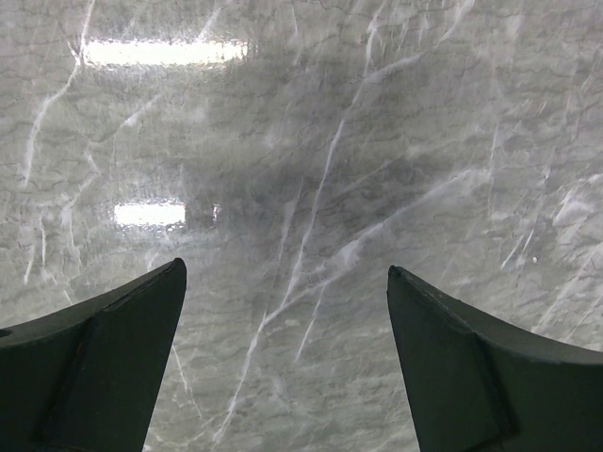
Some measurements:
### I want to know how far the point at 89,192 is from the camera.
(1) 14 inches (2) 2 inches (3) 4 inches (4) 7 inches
(4) 7 inches

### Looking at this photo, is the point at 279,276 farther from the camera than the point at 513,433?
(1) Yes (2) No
(1) Yes

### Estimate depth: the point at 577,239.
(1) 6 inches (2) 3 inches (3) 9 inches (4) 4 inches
(3) 9 inches

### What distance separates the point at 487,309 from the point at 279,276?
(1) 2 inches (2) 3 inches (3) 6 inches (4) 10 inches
(3) 6 inches

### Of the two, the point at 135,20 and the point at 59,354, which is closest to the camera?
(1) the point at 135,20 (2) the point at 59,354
(2) the point at 59,354

